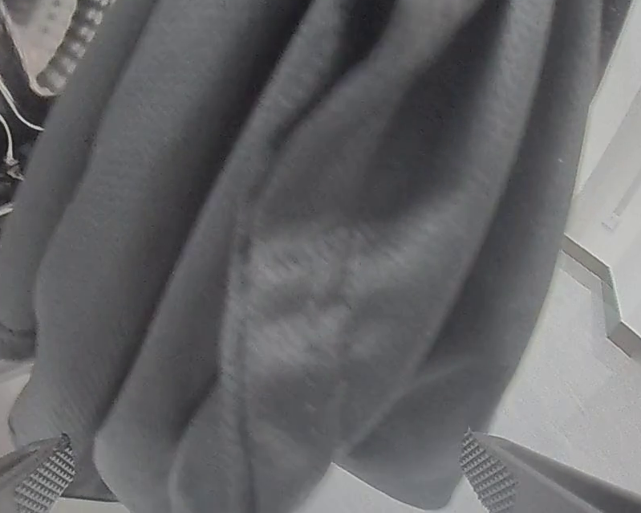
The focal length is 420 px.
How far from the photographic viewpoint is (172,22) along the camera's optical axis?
66mm

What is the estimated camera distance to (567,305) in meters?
1.698

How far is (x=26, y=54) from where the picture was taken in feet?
1.224

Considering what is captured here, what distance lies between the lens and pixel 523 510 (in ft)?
0.261

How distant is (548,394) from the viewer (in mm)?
1044

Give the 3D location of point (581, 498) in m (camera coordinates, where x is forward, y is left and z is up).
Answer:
(0.066, -0.049, -0.045)

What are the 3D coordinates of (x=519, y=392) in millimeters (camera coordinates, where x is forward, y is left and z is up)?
(989, -502, -341)

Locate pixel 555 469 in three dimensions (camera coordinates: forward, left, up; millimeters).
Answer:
(77, -50, -44)

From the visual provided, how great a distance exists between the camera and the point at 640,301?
162.1cm

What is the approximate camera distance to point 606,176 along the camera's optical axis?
7.190ft

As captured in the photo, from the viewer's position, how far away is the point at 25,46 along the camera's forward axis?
36.6 cm

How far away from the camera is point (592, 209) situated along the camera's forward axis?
2303mm
